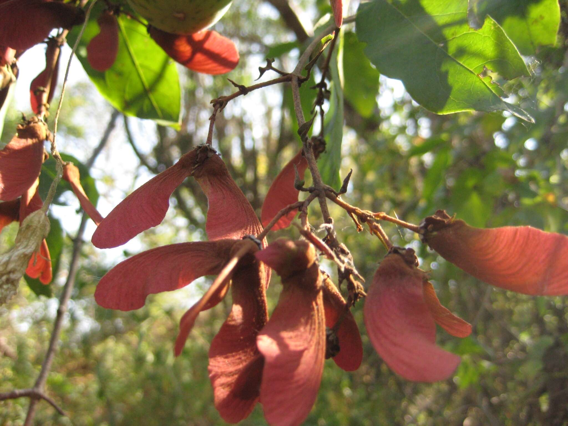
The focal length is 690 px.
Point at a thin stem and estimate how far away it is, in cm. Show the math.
Position in the image: (250, 89)
Edge pixels: (212, 103), (291, 75)
Span in the image = sqrt((291 - 212)^2 + (103 - 75)^2) = 84 px
Real span: about 2.3 cm
Distance = focal length * real span / span in the image = 690 * 2.3 / 84 = 18.9 cm
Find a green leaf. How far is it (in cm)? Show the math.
Position in the image: (334, 121)
Edge pixels: (330, 185), (341, 31)
Span in the image = sqrt((341 - 330)^2 + (185 - 31)^2) = 154 px
Real span: about 5.3 cm
Distance = focal length * real span / span in the image = 690 * 5.3 / 154 = 23.7 cm
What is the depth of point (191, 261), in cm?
15.9
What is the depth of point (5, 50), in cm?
20.0
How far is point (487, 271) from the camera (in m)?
0.160
